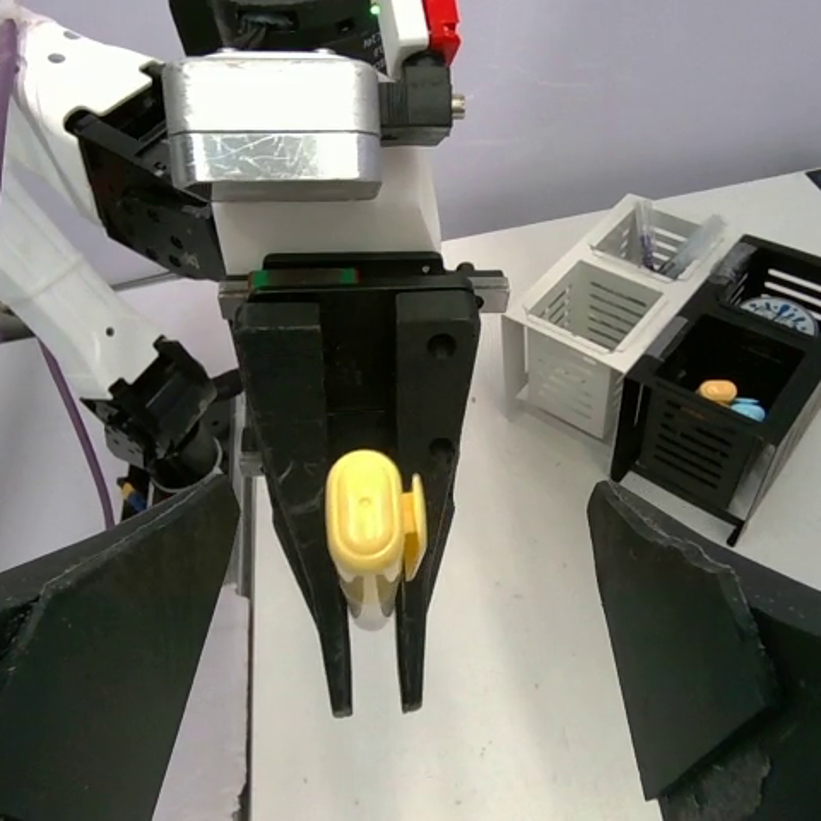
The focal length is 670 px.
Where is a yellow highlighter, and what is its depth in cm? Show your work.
Location: (377, 531)
Opposite edges: (328, 541), (426, 536)
Size in pixels = sqrt((426 - 328)^2 + (541 - 536)^2) = 98 px
True size ≈ 1.8 cm
Depth = focal length * true size / size in pixels = 670 * 1.8 / 98 = 12.3 cm
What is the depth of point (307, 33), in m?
0.19
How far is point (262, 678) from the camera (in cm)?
48.8
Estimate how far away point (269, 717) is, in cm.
46.9
